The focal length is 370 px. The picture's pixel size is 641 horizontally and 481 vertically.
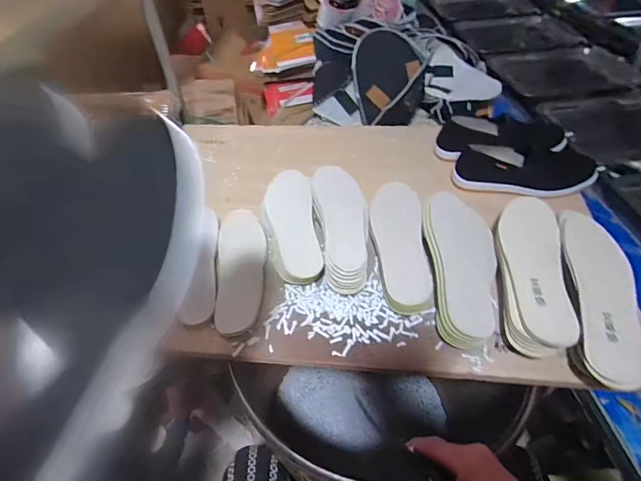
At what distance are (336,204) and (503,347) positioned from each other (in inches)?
13.62

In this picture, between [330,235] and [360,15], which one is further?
[360,15]

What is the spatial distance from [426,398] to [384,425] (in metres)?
0.145

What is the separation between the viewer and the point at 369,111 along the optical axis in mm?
944

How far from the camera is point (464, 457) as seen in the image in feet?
1.147

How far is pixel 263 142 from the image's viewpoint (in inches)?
34.58

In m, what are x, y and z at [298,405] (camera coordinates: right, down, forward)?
(-0.066, 0.477, 1.064)

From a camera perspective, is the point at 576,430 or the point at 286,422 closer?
the point at 576,430

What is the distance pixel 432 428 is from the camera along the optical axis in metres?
1.018

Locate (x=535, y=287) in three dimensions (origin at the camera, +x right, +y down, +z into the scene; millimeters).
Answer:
(311, 68, 542)

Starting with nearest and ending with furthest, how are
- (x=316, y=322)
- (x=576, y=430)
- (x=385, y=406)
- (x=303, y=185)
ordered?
(x=316, y=322)
(x=303, y=185)
(x=576, y=430)
(x=385, y=406)

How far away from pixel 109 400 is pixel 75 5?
2.468ft

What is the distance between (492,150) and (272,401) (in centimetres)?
87.8

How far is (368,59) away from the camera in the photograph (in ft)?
3.010

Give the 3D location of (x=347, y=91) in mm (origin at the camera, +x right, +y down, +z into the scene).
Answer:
(69, -386, 957)

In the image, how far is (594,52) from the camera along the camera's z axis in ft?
4.590

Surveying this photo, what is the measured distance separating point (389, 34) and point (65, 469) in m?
1.111

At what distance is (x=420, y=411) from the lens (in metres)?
1.040

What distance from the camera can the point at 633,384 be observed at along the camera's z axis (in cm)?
45.8

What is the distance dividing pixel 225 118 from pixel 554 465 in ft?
4.037

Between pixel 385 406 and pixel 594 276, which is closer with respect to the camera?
pixel 594 276

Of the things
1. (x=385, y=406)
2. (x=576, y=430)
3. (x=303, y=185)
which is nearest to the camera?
(x=303, y=185)

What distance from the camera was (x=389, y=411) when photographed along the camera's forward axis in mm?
1039
